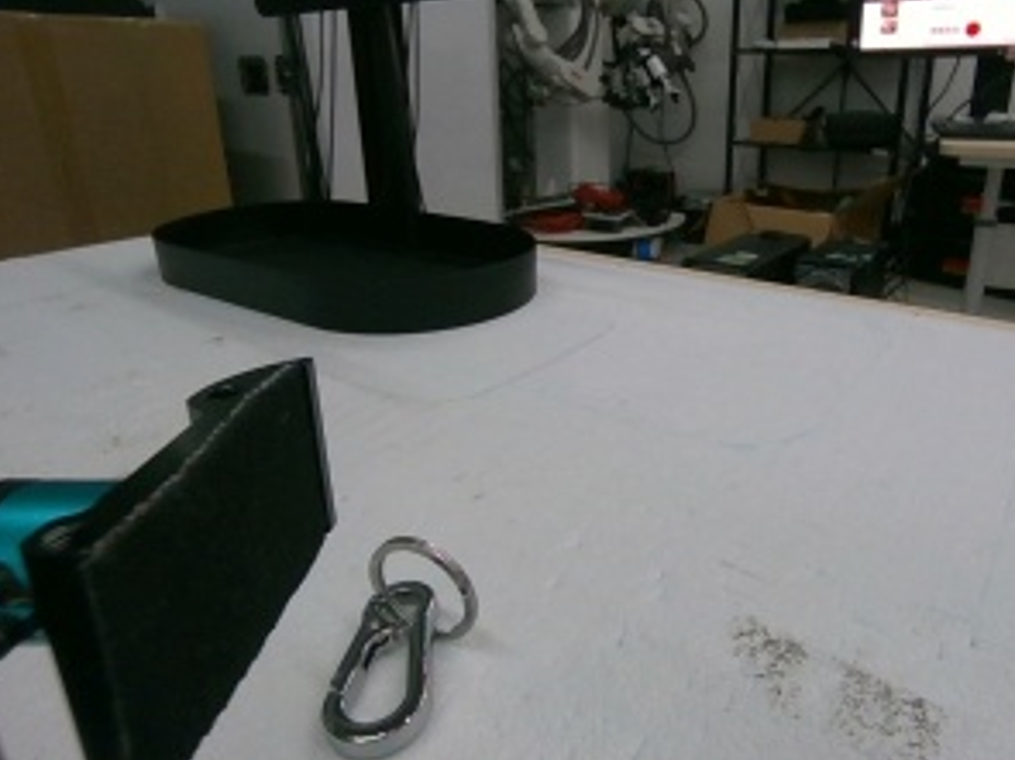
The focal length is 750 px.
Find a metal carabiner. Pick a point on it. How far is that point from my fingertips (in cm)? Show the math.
Where the fingertips would meet: at (656, 414), depth: about 11.2 cm
Metal carabiner: at (397, 617), depth: about 18.6 cm
Forward = object depth - fingertip depth = 18.6 - 11.2 = 7.4 cm
Right of the fingertips: about -5.9 cm
Down from the fingertips: about 5.6 cm
Total distance = sqrt(forward^2 + right^2 + down^2) = sqrt(7.4^2 + (-5.9)^2 + 5.6^2) = 11.0 cm
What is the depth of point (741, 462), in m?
0.265
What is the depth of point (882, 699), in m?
0.166
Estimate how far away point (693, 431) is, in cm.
28.8
